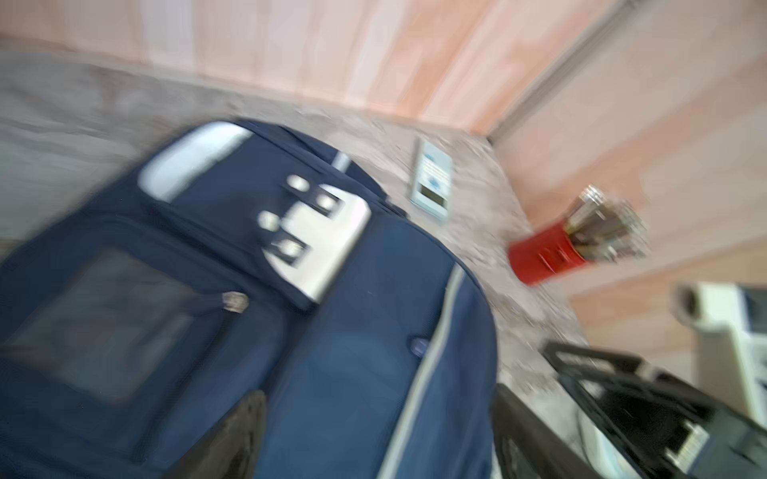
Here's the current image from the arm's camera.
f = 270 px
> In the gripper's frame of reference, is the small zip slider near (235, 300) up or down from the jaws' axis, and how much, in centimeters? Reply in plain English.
The up/down move of the end effector in its own frame that lines it up with the small zip slider near (235, 300) is 4 centimeters down.
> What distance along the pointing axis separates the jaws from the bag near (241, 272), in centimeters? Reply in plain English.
The forward offset of the bag near (241, 272) from the gripper's fingertips along the gripper's pointing direction is 13 centimeters.
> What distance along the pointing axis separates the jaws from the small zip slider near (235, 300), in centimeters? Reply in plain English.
The forward offset of the small zip slider near (235, 300) from the gripper's fingertips along the gripper's pointing direction is 11 centimeters.
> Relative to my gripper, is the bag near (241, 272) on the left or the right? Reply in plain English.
From the hand's current position, the bag near (241, 272) is to the left.
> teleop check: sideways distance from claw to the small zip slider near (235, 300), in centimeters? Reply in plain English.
The left/right displacement of the small zip slider near (235, 300) relative to the tool tip is 11 centimeters to the left.
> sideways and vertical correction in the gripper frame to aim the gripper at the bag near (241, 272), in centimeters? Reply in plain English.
The sideways and vertical offset from the gripper's axis to the bag near (241, 272) is 11 centimeters to the left and 3 centimeters down.
